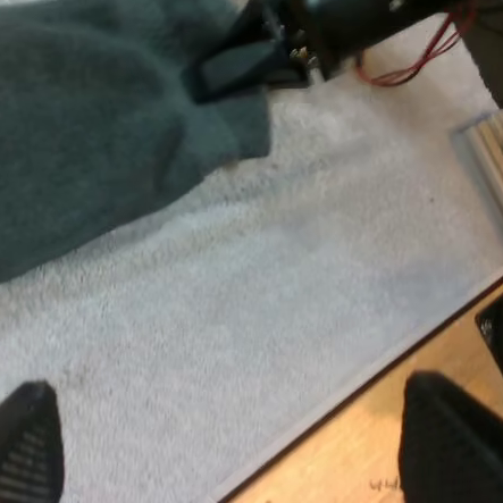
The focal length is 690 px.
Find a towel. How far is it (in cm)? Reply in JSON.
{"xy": [19, 130], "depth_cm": 38.0}
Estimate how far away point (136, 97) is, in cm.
42.0
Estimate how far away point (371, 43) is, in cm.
39.6
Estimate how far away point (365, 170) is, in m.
0.520
